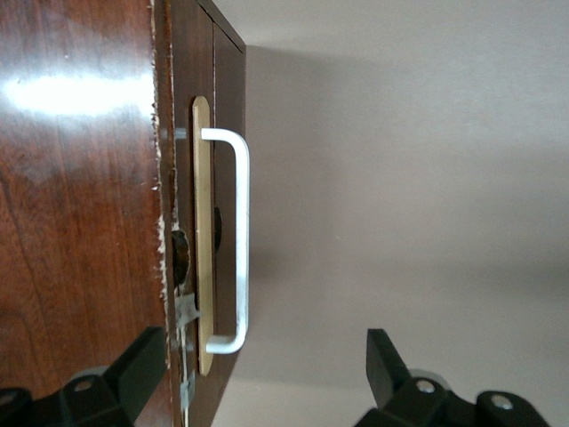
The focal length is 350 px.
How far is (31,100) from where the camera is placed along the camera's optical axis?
17.8cm

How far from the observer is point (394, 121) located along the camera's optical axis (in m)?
0.363

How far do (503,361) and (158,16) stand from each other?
0.480 metres

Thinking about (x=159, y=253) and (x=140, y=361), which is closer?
(x=140, y=361)

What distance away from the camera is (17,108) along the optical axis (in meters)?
0.180

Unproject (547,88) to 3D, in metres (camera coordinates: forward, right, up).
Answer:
(0.340, 0.259, 0.128)

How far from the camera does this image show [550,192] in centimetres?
35.9

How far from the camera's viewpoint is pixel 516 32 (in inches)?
13.13

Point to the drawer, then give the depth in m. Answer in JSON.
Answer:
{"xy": [204, 237], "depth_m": 0.245}

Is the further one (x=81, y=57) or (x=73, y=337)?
(x=73, y=337)

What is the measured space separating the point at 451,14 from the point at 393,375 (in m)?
0.359

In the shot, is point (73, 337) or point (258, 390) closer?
point (73, 337)

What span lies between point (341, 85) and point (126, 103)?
0.812ft

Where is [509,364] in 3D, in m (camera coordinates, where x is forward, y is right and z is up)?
(0.404, 0.263, -0.174)

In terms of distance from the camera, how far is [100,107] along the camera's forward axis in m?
0.175

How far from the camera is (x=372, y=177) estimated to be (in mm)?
377

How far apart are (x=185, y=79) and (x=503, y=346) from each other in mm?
438

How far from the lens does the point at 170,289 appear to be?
0.200 meters
